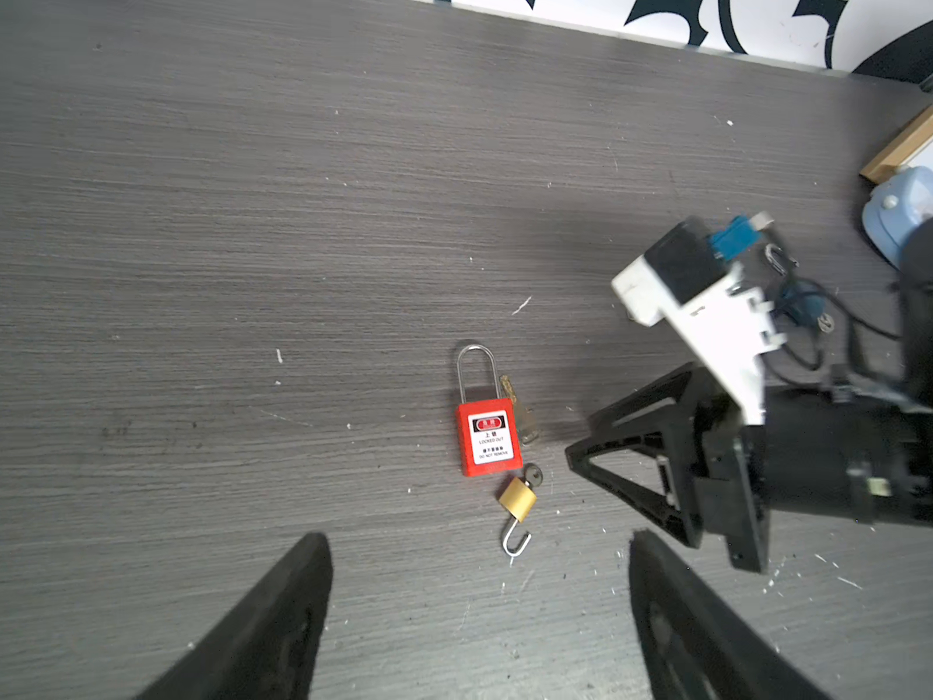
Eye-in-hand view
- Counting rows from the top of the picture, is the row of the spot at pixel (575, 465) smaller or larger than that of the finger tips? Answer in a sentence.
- The row number is smaller for the spot at pixel (575, 465).
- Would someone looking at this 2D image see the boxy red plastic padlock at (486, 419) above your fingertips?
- Yes.
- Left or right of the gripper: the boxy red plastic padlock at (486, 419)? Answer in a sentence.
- The boxy red plastic padlock at (486, 419) lies to the gripper's right.
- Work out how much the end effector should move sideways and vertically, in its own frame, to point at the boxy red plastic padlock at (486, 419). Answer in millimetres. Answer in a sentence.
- To line the gripper up with the boxy red plastic padlock at (486, 419) in its own frame, it should move 10 millimetres right and 82 millimetres down.
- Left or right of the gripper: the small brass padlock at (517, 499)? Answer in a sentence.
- The small brass padlock at (517, 499) lies to the gripper's right.
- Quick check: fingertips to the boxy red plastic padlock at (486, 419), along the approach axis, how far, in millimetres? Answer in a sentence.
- Depth-wise, along the approach, the boxy red plastic padlock at (486, 419) lies in front of the fingers by 156 millimetres.
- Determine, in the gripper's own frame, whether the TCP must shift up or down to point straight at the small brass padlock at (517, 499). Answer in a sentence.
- In gripper coordinates, the vertical direction toward the small brass padlock at (517, 499) is down.
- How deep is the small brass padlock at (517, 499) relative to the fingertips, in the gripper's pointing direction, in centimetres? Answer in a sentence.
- Counting only the direction the gripper points, the small brass padlock at (517, 499) is ahead of the jaw tips by 13.0 centimetres.
